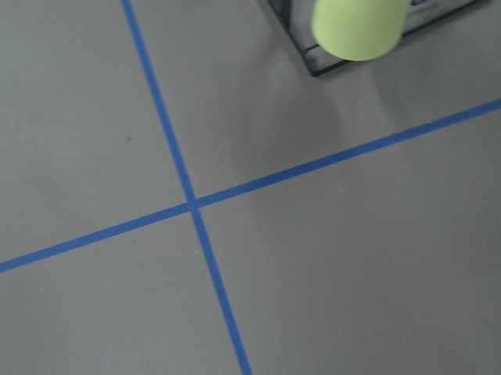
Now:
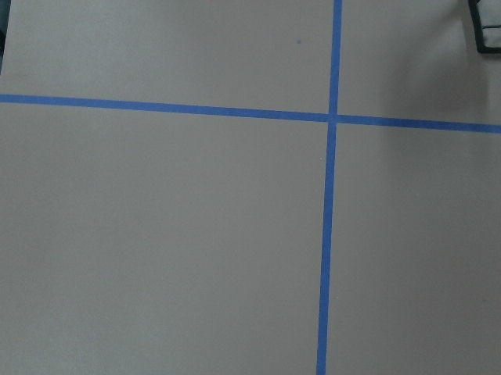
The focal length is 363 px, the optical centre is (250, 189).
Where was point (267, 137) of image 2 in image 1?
[134, 251]
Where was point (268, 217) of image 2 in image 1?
[167, 334]
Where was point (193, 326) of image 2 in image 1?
out of view
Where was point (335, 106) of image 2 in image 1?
[191, 191]
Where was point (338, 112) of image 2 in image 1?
[196, 197]
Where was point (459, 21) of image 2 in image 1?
[281, 50]
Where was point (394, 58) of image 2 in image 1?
[231, 117]
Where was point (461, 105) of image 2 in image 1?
[316, 138]
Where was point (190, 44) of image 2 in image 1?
[21, 185]
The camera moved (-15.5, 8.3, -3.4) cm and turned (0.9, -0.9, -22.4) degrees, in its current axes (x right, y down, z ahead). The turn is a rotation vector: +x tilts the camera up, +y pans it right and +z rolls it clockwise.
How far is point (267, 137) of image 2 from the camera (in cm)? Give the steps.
Match in image 1: (134, 251)
Lens distortion: small
Corrected for the turn = (134, 251) rotated by (-0.9, 0.9, 22.4) degrees = (124, 209)
Parallax in x = 124 - 267 = -143 px
Pixels from centre = 124 - 250 = -126 px
Depth = (focal length × move right - pixels from centre × move ahead) / parallax = (363 × (-15.5) - (-126) × (-3.4)) / (-143) = (-5626.5 - 428.4) / (-143) = -6054.9 / (-143) = 42.3 cm
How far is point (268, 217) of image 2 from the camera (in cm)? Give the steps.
Match in image 1: (167, 334)
Lens distortion: small
Corrected for the turn = (167, 334) rotated by (-0.9, 0.9, 22.4) degrees = (122, 298)
Parallax in x = 122 - 268 = -146 px
Pixels from centre = 122 - 250 = -128 px
Depth = (focal length × move right - pixels from centre × move ahead) / parallax = (363 × (-15.5) - (-128) × (-3.4)) / (-146) = (-5626.5 - 435.2) / (-146) = -6061.7 / (-146) = 41.5 cm
